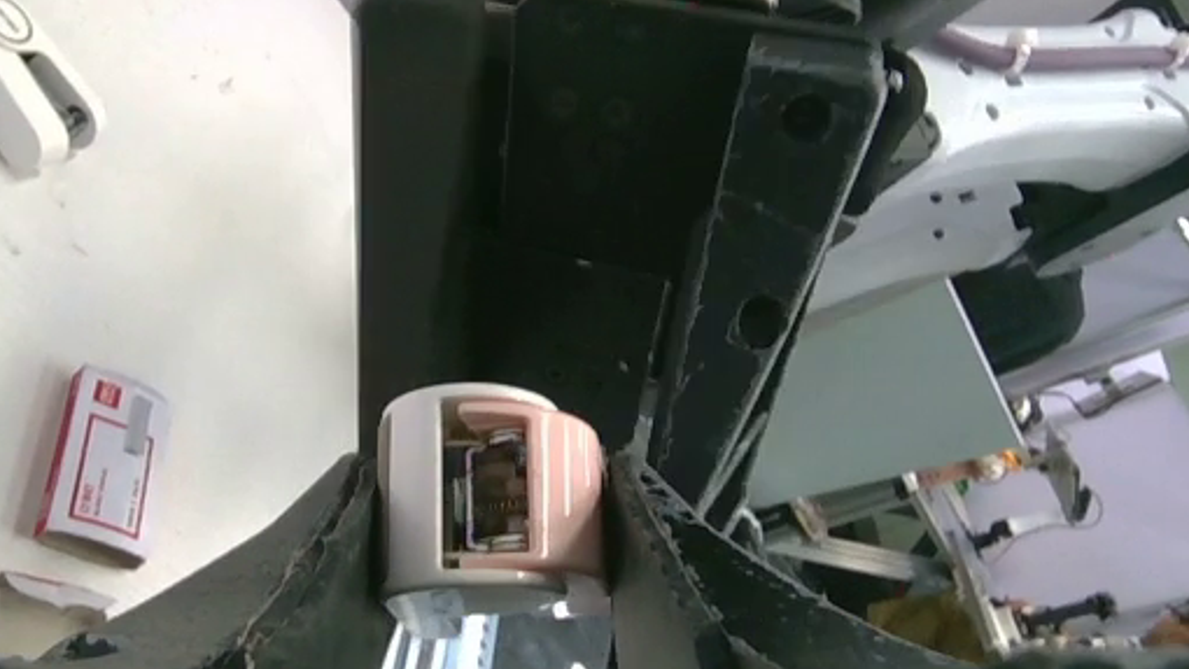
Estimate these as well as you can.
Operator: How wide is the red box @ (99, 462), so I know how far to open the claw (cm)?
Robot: 3.3cm, roughly.
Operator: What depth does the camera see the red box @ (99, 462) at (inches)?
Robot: Around 12.7in.
